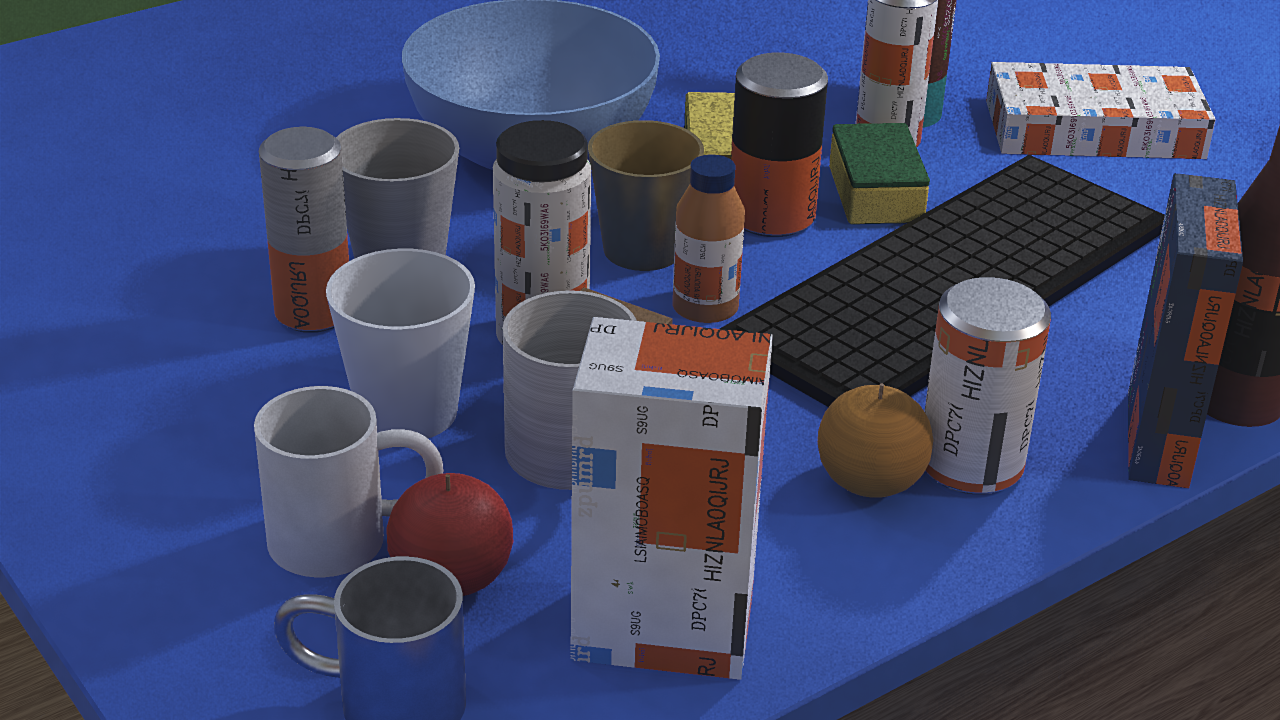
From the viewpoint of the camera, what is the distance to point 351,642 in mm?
997

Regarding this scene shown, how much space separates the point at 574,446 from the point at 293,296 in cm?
38.6

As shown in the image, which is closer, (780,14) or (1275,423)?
(1275,423)

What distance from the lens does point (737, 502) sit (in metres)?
1.005

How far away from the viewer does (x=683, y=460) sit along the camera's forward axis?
3.264ft

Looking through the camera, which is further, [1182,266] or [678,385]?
[1182,266]

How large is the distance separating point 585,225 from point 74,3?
5.911 ft

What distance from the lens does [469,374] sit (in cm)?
130.4

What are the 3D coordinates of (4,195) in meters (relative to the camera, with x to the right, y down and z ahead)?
(-0.477, -0.123, 1.477)

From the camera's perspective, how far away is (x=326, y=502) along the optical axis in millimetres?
1106

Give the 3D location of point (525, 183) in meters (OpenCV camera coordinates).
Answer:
(-0.072, -0.111, 1.240)

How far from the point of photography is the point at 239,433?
1.246 m

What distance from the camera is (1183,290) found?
1.146m

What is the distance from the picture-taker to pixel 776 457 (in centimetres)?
124.0

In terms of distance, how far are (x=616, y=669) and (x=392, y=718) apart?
0.435ft

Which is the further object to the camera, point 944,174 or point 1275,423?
point 944,174

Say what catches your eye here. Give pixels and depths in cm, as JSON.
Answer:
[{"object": "can", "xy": [778, 141], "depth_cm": 140.5}]
